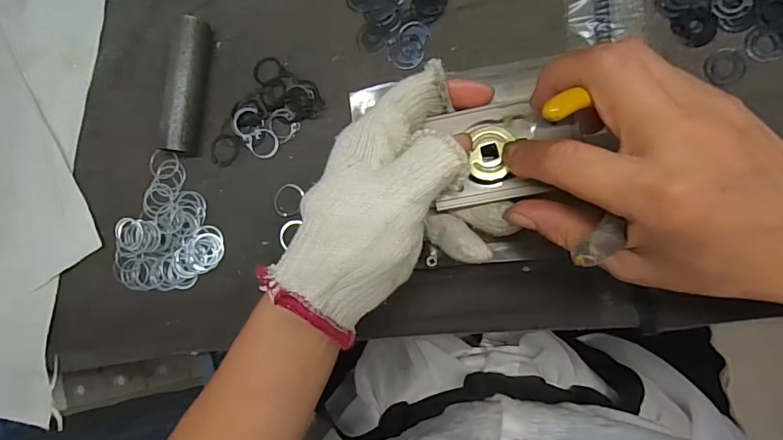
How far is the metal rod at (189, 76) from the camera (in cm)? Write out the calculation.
Opposite edges: (196, 16), (173, 152)
Physical size ≈ 9.7 cm
Apparent size = √((196 - 173)² + (152 - 16)²) = 138 px
Focal length ≈ 460 px
Depth = focal length × physical size / apparent size = 460 × 9.7 / 138 = 32.3 cm
